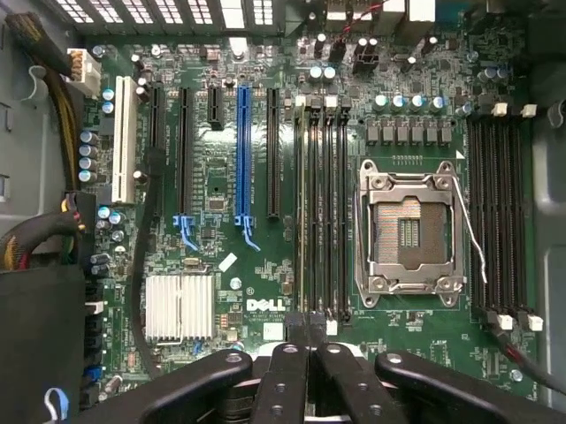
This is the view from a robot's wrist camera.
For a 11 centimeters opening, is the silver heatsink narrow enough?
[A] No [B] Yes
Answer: [B] Yes
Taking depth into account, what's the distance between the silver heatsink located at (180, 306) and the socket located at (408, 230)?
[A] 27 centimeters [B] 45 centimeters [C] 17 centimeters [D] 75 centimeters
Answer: [C] 17 centimeters
